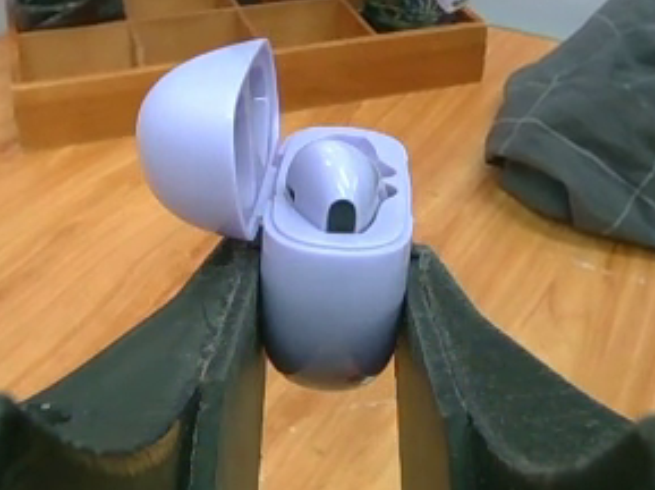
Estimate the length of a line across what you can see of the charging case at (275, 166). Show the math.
Physical size ~ 4.7 cm
Edge pixels: (200, 58), (395, 336)
Size in pixels = sqrt((395 - 200)**2 + (336 - 58)**2) = 340 px
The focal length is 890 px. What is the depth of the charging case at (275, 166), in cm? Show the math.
Distance from the camera = focal length * physical size / size in pixels = 890 * 4.7 / 340 = 12.3 cm
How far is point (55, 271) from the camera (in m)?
0.492
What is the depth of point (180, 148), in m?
0.114
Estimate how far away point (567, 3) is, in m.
0.835
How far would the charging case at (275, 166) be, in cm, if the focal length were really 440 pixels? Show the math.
Distance from the camera = focal length * physical size / size in pixels = 440 * 4.7 / 340 = 6.1 cm
